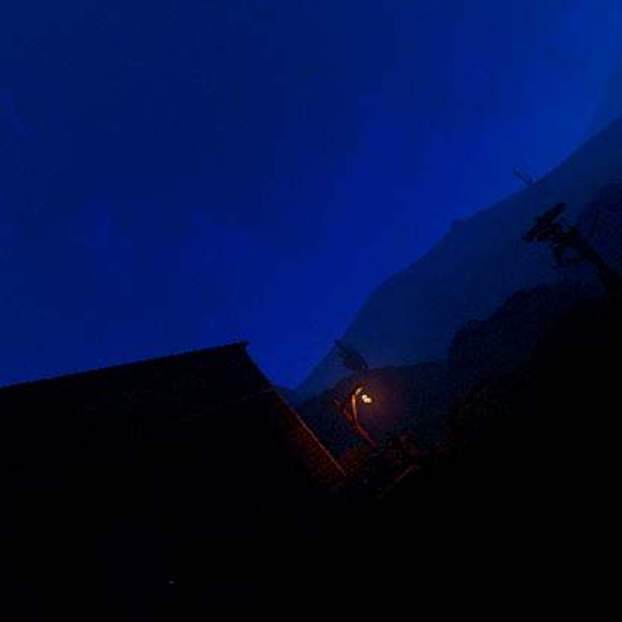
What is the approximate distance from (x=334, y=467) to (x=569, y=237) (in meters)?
10.9

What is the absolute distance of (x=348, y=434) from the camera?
32.1 meters

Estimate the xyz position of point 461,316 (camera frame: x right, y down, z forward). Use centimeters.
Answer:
(2000, 96, 6626)

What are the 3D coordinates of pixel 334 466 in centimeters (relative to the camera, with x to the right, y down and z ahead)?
(74, 528, 1614)

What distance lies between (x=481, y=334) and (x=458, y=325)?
35.6m

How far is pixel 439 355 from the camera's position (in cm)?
6718

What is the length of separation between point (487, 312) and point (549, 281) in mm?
8303

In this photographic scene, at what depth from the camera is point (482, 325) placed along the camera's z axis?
32.3 m

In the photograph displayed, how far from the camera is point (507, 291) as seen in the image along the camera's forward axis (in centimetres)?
6159

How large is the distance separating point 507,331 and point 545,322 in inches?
82.5

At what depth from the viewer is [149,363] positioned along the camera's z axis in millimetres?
14108

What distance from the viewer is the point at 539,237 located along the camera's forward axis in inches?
658

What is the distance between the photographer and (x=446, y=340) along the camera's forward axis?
67.0 metres

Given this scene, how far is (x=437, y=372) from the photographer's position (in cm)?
3956

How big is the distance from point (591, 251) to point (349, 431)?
1870 centimetres

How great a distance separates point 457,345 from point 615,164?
4567 centimetres

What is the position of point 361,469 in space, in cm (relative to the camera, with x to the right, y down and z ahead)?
(172, 563, 1696)

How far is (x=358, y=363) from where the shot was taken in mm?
42934
